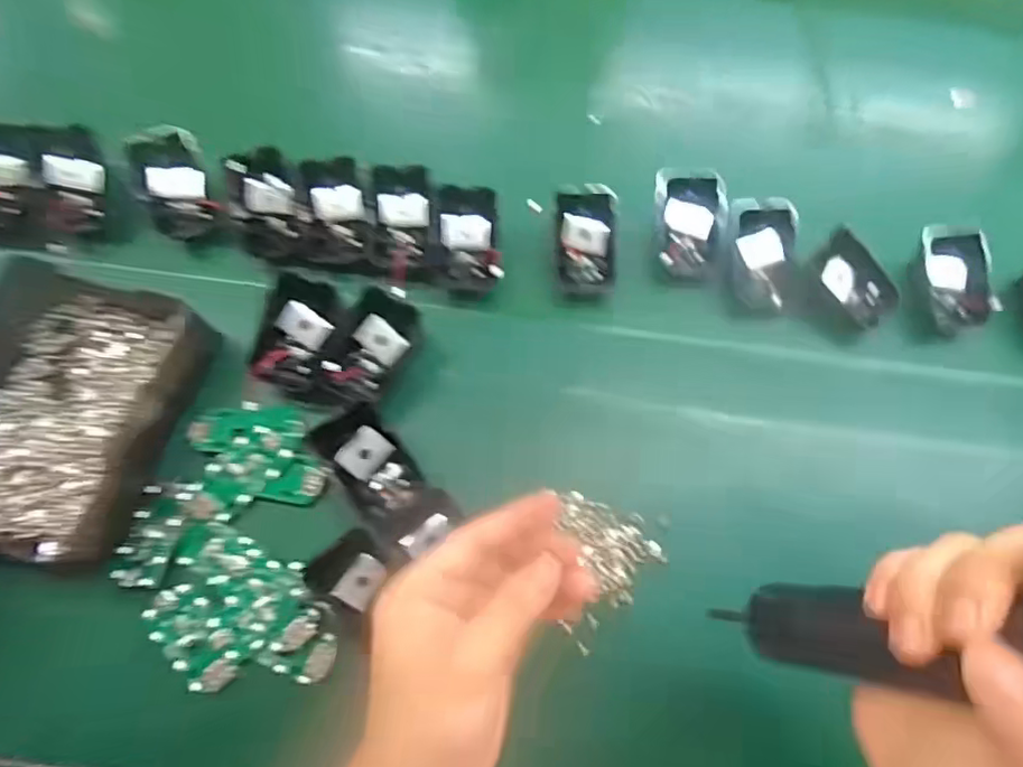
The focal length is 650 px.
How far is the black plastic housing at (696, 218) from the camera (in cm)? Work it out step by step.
Edge pixels: (691, 170), (691, 281)
Physical span ≈ 7.9 cm
Apparent span = 281 - 170 = 111 px
Depth = focal length * physical span / apparent span = 650 * 7.9 / 111 = 46.3 cm
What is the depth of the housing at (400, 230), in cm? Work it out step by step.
Edge pixels: (399, 166), (403, 283)
Physical span ≈ 8.1 cm
Apparent span = sqrt((403 - 399)^2 + (283 - 166)^2) = 117 px
Depth = focal length * physical span / apparent span = 650 * 8.1 / 117 = 45.0 cm
